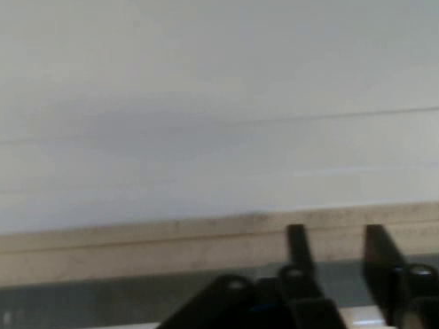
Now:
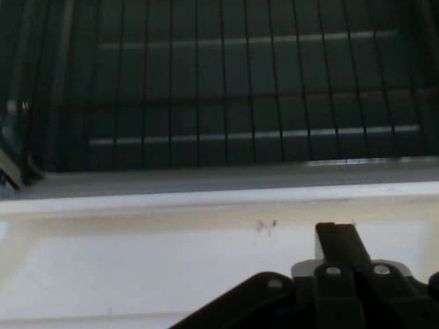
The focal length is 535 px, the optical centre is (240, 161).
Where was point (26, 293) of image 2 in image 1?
out of view
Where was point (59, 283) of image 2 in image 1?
out of view
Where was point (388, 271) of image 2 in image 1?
on the gripper
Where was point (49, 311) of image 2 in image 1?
out of view
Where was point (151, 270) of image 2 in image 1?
out of view
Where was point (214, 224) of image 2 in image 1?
out of view
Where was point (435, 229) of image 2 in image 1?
out of view
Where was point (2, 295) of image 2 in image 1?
out of view
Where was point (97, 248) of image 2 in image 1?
out of view
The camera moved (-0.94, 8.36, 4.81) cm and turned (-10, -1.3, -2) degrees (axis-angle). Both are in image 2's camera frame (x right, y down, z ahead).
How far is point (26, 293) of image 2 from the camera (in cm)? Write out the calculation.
In image 1: out of view, so can't triangulate
Depth ~ 44.5 cm
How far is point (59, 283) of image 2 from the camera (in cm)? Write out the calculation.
In image 1: out of view, so can't triangulate
Depth ~ 44.6 cm
